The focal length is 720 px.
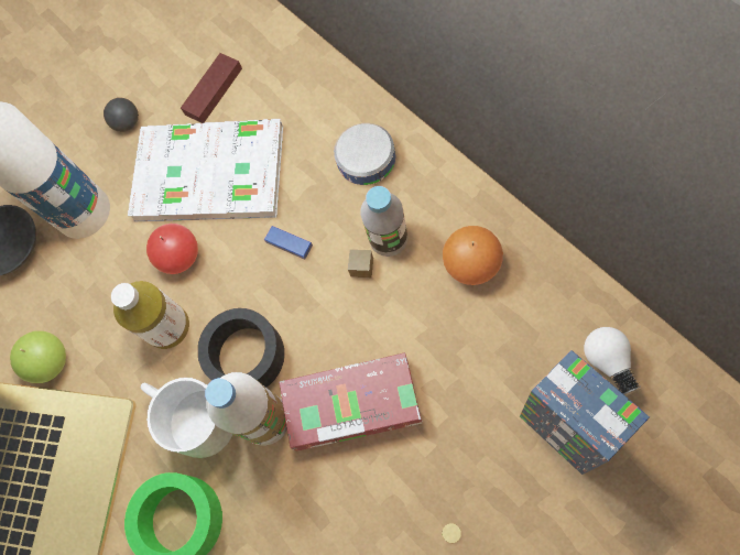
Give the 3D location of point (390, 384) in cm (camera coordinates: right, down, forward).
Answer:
(2.5, 13.2, 89.5)

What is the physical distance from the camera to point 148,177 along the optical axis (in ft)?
3.462

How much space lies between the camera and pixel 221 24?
1.159 metres

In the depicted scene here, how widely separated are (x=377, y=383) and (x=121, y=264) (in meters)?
0.424

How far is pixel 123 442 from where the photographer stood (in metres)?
0.937

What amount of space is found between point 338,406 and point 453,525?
0.637ft

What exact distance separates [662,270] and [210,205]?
663 millimetres

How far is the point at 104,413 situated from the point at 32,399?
0.111 metres

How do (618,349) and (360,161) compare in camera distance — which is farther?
(360,161)

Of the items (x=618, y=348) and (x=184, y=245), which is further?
(x=184, y=245)

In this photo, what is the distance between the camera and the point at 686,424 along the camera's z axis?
2.873 ft

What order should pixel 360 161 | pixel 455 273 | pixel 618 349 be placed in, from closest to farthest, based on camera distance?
pixel 618 349
pixel 455 273
pixel 360 161

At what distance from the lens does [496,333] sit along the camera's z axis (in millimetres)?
939

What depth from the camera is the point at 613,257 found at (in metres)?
1.177

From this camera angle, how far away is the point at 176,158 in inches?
41.75

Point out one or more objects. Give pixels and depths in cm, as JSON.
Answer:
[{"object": "block", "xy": [360, 263], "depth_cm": 96.1}, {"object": "can", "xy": [365, 153], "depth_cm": 100.9}, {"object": "coin", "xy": [452, 533], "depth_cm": 86.3}, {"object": "bottle", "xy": [384, 221], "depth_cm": 89.8}]

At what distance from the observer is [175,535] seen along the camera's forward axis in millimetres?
900

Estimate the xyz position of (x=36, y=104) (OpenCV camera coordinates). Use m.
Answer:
(-0.545, -0.284, 1.154)
